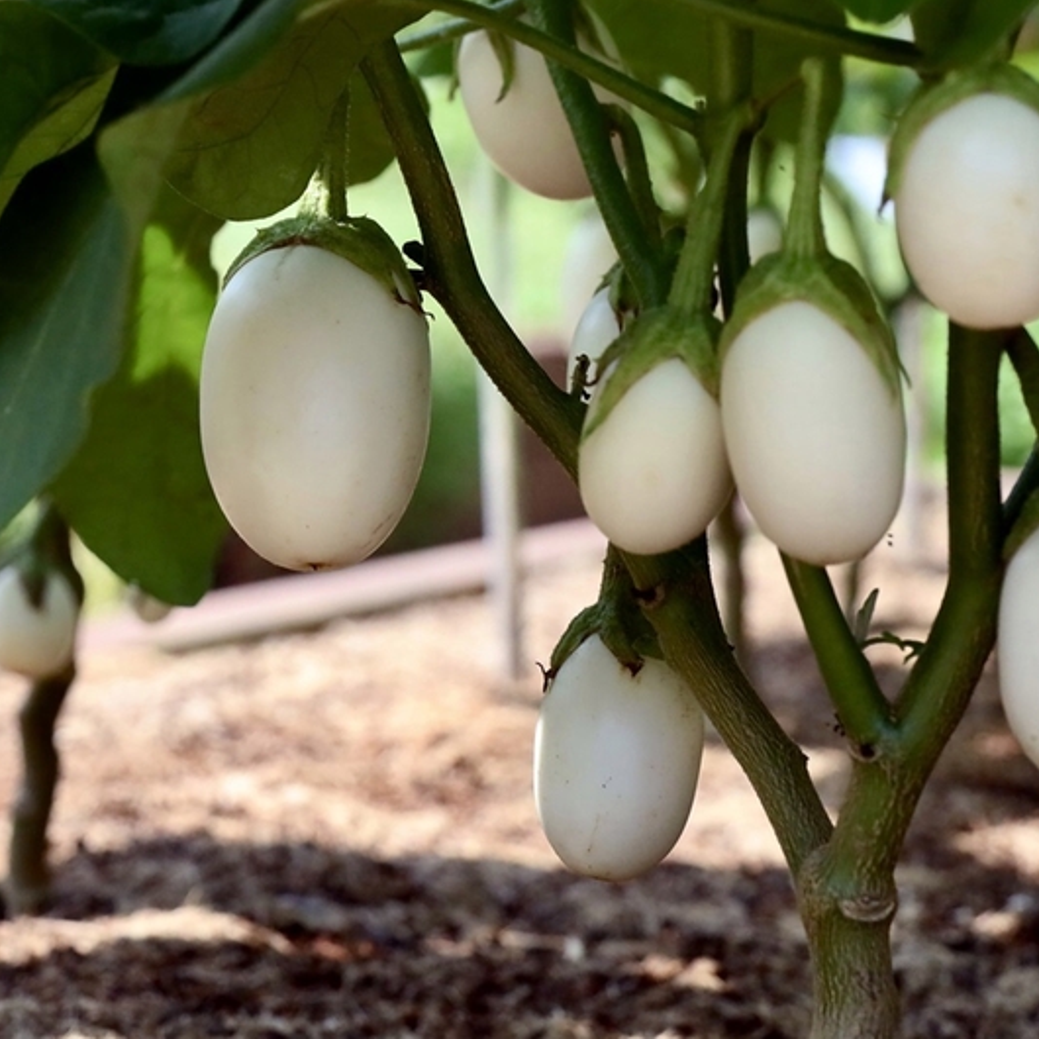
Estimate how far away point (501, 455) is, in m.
2.177
